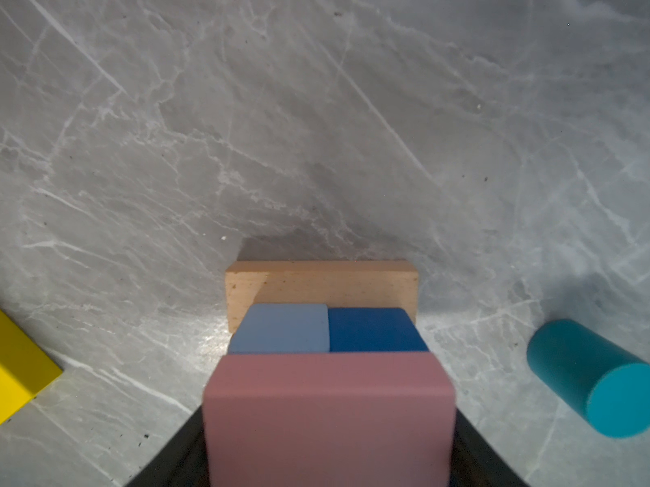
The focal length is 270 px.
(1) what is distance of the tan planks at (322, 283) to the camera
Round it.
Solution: approx. 11cm
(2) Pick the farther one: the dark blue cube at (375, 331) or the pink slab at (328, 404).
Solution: the dark blue cube
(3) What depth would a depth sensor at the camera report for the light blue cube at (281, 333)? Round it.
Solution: approx. 9cm
